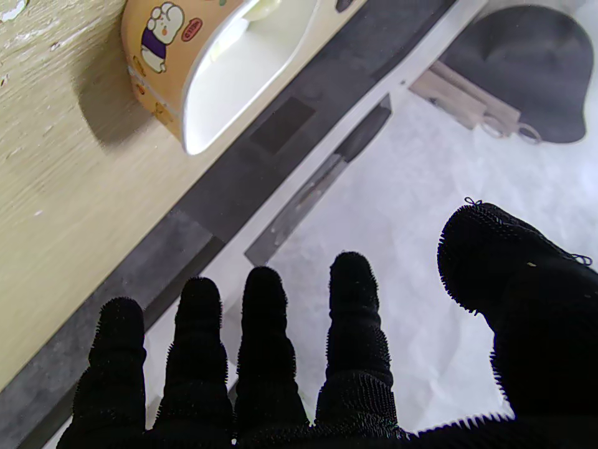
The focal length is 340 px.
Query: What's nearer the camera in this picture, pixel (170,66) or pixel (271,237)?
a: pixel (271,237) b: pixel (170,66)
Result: b
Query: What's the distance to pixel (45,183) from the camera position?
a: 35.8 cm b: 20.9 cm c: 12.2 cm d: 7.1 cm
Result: b
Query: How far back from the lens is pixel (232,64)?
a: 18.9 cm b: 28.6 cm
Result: b
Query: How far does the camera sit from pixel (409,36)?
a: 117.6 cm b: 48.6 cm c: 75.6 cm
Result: c
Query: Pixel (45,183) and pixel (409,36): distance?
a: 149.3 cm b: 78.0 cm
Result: b
